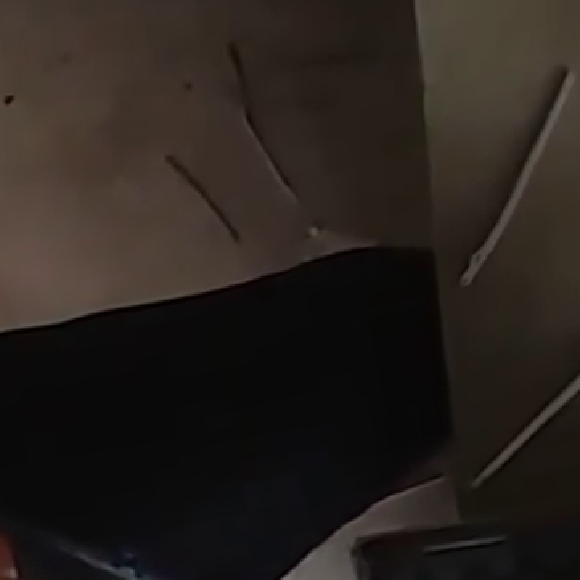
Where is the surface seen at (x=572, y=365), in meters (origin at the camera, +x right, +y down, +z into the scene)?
(0.113, 0.030, 0.459)

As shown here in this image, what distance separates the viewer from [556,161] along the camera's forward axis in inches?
19.12

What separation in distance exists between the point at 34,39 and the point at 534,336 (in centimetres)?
72.4

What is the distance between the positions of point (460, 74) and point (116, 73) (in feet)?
2.046

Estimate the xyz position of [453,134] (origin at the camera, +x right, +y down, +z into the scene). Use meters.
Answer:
(0.069, -0.066, 0.488)

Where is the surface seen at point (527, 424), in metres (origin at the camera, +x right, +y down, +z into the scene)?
(0.094, 0.054, 0.453)

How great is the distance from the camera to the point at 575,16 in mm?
502

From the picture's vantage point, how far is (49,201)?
1045 millimetres

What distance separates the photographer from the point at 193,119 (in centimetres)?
106.3

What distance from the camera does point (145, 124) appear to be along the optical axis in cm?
105.4

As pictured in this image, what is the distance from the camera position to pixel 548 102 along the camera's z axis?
1.614 feet

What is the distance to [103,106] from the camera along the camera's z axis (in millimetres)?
1054

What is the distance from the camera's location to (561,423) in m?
0.453

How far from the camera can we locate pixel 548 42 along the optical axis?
1.629ft

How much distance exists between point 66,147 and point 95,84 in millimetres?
64

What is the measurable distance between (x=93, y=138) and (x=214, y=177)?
0.116 metres
